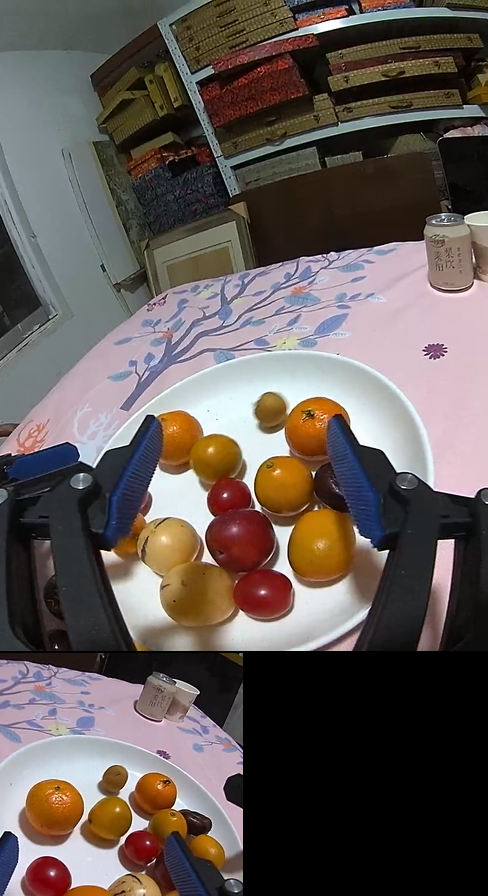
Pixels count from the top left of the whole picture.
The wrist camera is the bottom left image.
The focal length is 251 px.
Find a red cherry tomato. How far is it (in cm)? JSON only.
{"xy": [48, 878], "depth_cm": 14.9}
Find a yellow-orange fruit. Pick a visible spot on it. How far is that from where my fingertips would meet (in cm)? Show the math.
Where the fingertips would meet: at (90, 838), depth ≈ 13.1 cm
Yellow-orange fruit: at (110, 817), depth ≈ 20.0 cm
Forward = object depth - fingertip depth = 20.0 - 13.1 = 6.9 cm
Right of the fingertips ≈ 1.6 cm
Down from the fingertips ≈ 0.1 cm
Straight-line distance = √(forward² + right² + down²) = √(6.9² + 1.6² + 0.1²) = 7.1 cm
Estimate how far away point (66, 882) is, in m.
0.15
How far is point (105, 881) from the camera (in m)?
0.19
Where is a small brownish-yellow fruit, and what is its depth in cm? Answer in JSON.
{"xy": [115, 778], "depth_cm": 26.1}
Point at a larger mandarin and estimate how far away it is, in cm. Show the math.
Position in the image: (55, 806)
Edge pixels: (24, 808), (84, 808)
Size in the image = 84 - 24 = 60 px
Physical size ≈ 4.7 cm
Distance from the camera = focal length × physical size / size in the image = 251 × 4.7 / 60 = 19.7 cm
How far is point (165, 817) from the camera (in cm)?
21.6
